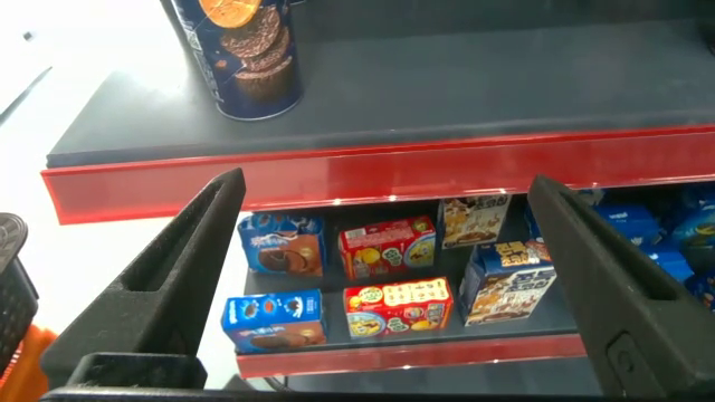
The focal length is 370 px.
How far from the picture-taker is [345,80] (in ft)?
0.916

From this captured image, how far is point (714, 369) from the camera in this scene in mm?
65

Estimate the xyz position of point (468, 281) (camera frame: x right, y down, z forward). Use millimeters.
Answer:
(161, 110, 523)

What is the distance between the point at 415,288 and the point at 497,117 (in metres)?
0.317

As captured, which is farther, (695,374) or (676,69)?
(676,69)

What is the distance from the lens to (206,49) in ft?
0.702

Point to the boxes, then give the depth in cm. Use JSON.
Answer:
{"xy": [397, 308], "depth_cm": 49.8}

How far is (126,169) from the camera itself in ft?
0.740

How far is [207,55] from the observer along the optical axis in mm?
216

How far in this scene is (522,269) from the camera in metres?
0.455

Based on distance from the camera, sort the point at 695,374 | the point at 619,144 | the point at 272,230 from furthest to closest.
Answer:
the point at 272,230
the point at 619,144
the point at 695,374

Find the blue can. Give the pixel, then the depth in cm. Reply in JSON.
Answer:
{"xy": [251, 56], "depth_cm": 21.9}

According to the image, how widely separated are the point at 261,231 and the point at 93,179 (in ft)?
1.057

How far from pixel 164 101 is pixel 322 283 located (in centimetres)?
40.2

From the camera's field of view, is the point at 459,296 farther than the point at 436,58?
Yes

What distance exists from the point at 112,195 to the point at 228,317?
0.299m

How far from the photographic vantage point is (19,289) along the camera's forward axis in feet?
0.960

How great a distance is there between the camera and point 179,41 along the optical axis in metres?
0.333

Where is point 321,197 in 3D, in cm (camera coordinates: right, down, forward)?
(-2.4, -0.6, 24.9)
